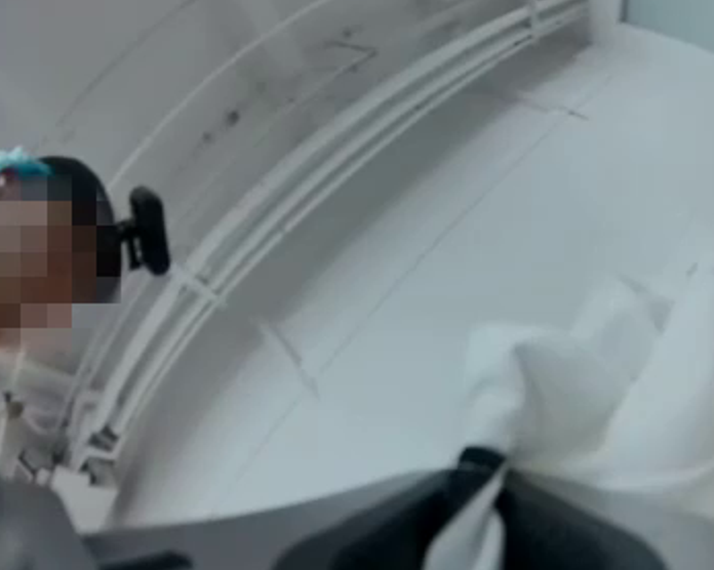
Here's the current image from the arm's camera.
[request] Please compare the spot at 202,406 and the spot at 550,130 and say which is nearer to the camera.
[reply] The spot at 550,130.
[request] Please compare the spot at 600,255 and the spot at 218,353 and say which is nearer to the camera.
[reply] The spot at 600,255.
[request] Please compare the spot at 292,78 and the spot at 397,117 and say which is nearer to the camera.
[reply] The spot at 397,117.
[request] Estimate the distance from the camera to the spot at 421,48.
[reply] ~2.09 meters.
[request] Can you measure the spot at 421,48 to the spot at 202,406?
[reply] ~3.01 meters.
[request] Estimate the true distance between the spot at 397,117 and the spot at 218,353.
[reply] ~1.95 meters.
